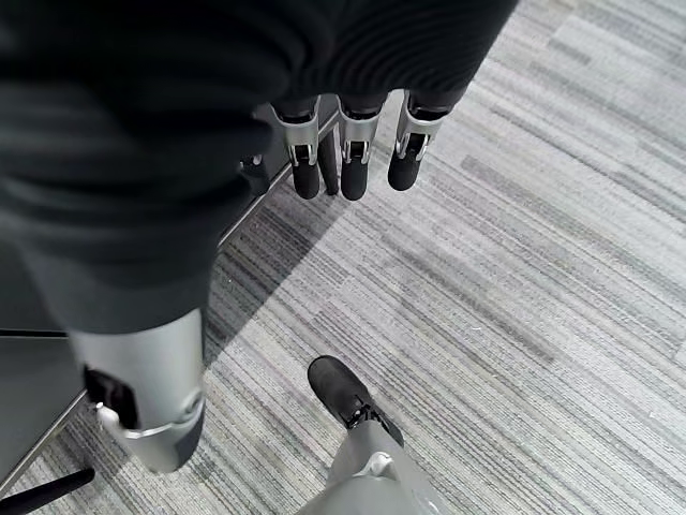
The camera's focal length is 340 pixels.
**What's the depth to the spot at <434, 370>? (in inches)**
21.2

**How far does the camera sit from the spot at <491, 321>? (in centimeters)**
54.6

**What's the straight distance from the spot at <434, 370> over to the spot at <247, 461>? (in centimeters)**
33.1

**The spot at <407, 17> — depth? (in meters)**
0.063

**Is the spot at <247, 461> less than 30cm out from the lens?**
No.

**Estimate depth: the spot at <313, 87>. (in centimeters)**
7.8

